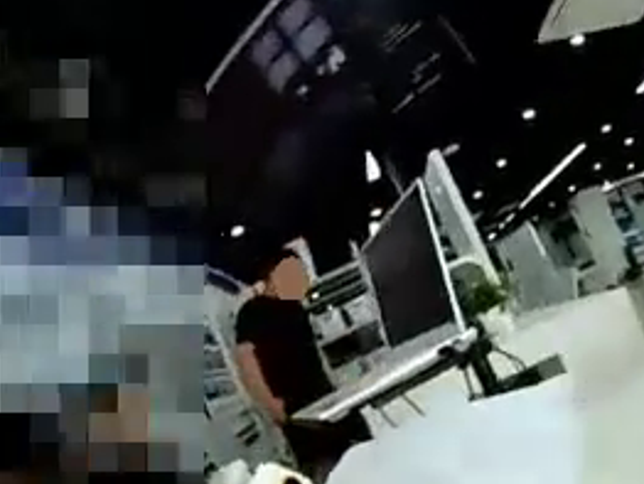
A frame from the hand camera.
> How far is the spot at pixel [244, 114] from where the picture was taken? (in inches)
40.2 inches.
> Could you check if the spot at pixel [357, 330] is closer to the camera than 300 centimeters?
No.
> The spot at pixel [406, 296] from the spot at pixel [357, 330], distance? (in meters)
3.984 meters.
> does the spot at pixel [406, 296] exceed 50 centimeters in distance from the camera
Yes.
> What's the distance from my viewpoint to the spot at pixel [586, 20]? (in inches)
116.0 inches.
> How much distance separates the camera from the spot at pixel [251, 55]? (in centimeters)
95.8 centimeters.
